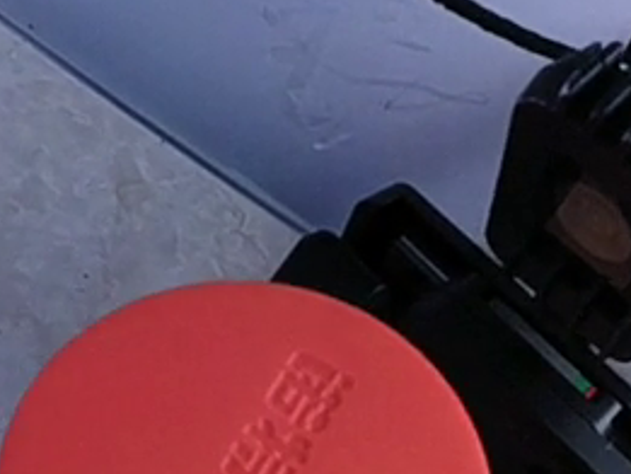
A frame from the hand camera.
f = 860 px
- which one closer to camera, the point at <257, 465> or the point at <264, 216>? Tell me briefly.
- The point at <257, 465> is nearer.
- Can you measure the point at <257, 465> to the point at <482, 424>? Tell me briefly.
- Straight line: 3.6 inches.
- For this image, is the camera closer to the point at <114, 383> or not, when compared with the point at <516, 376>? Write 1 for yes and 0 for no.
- 1
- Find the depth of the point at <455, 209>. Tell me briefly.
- 28.3 inches or so.
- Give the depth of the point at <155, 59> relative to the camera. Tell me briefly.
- Maybe 28.7 inches.
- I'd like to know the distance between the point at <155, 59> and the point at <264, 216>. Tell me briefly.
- Around 7.2 inches, point to point.
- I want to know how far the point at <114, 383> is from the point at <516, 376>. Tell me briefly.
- ~3.8 inches
